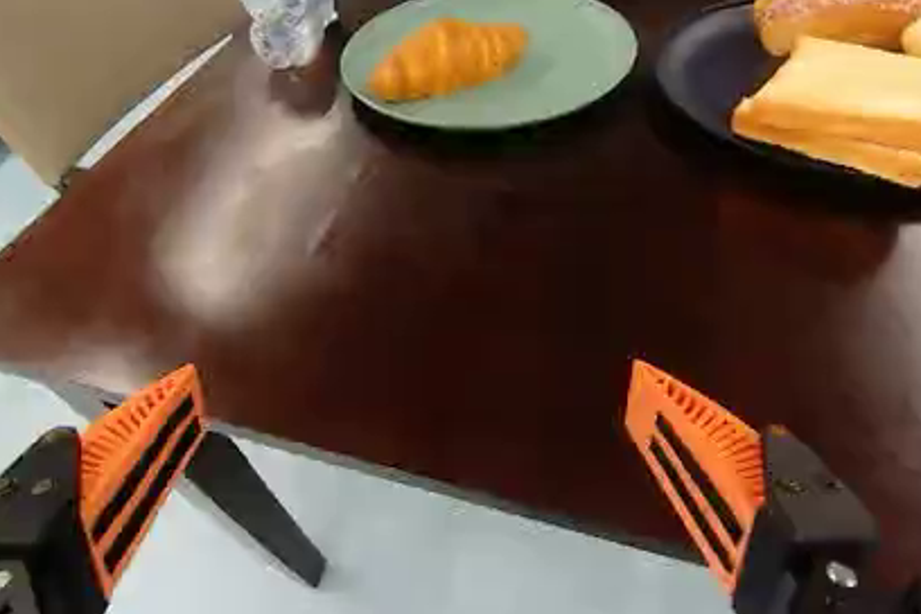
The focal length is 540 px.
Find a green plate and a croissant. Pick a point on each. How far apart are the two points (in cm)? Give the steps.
Green plate: pixel (569, 64), depth ≈ 46.5 cm
Croissant: pixel (445, 59), depth ≈ 43.8 cm
Gap in the image plane ≈ 10.8 cm
Depth gap = 46.5 - 43.8 = 2.7 cm
Total distance = sqrt(gap in the image plane^2 + depth gap^2) = sqrt(10.8^2 + 2.7^2) = 11.1 cm
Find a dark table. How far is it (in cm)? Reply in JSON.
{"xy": [414, 296], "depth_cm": 31.6}
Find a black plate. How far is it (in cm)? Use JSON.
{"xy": [700, 68], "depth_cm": 43.3}
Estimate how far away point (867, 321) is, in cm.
27.0
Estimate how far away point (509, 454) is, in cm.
24.5
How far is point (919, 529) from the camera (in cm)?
20.4
